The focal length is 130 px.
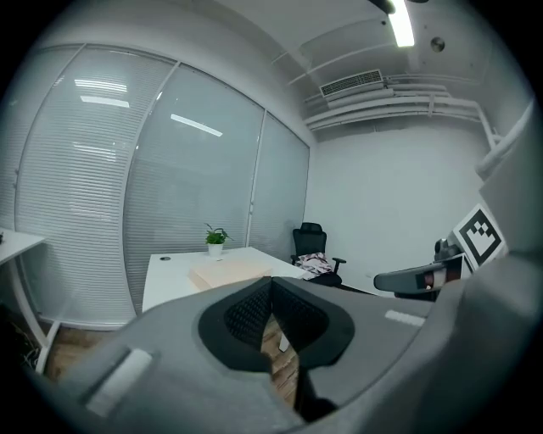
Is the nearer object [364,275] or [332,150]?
[364,275]

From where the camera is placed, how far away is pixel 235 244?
1237 mm

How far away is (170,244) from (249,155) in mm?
1090

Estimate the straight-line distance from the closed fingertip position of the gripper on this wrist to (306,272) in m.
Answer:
0.734

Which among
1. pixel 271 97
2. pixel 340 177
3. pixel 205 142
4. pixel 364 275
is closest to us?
pixel 205 142

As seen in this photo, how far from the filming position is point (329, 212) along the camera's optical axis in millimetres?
2010

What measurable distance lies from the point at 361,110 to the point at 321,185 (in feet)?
4.696

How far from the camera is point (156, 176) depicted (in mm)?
713

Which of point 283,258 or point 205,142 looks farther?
point 283,258

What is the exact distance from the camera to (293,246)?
1.944m

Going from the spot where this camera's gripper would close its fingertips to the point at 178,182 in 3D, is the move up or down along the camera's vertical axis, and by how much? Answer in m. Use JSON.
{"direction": "up", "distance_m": 0.303}

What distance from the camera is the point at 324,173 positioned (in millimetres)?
2120

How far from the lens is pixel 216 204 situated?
3.512ft

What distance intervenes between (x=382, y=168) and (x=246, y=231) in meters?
2.156

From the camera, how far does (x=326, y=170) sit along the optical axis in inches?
82.81

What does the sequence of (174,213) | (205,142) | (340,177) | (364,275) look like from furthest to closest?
(340,177)
(364,275)
(205,142)
(174,213)

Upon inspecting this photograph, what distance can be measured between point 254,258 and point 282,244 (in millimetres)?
916

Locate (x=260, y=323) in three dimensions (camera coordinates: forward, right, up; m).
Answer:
(0.080, -0.009, -0.082)

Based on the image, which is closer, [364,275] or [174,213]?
[174,213]

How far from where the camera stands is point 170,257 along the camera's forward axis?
0.657m

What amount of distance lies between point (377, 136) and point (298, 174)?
1532 mm

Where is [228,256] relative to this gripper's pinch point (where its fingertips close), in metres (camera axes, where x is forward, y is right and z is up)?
(0.745, -0.310, -0.236)

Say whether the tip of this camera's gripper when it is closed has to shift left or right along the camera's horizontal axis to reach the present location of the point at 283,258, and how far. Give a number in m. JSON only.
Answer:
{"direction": "right", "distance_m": 0.171}

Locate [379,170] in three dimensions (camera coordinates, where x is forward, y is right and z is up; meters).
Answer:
(1.554, 1.649, 0.684)

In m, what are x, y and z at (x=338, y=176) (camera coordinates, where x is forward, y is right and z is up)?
(1.960, 1.132, 0.653)

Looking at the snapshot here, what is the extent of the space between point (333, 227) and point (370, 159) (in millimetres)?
1259

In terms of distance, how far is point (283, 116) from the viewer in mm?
1557
